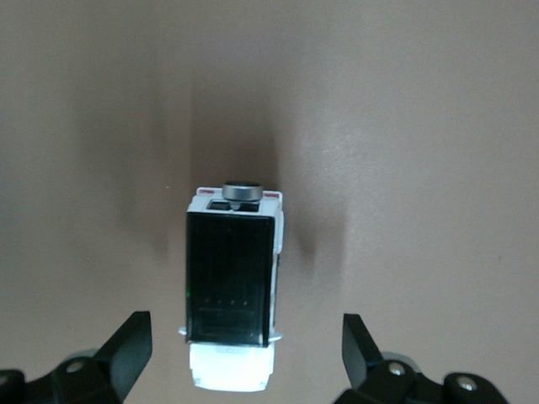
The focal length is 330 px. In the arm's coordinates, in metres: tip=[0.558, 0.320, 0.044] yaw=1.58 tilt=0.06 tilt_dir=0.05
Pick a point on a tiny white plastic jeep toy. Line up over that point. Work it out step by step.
Tiny white plastic jeep toy: pixel (234, 219)
Where the gripper would land: (250, 318)
Gap right in the picture ≈ -0.007 m
Gap up in the picture ≈ 0.052 m
Picture right, in the arm's axes = (cos(yaw), sin(yaw)) = (cos(1.58), sin(1.58)) = (-0.009, 1.000)
Picture up, in the arm's axes = (-sin(yaw), cos(yaw)) = (-1.000, -0.009)
Move = gap right × picture right + gap up × picture up = -0.007 × (-0.009, 1.000) + 0.052 × (-1.000, -0.009) = (-0.052, -0.007) m
Target = tip + move = (0.558, 0.320) + (-0.052, -0.007) = (0.506, 0.313) m
Length of the move = √((-0.052)² + (-0.007)²) = 0.052 m
Lined up already (within 0.02 m)? 0.052 ≥ 0.02, so no
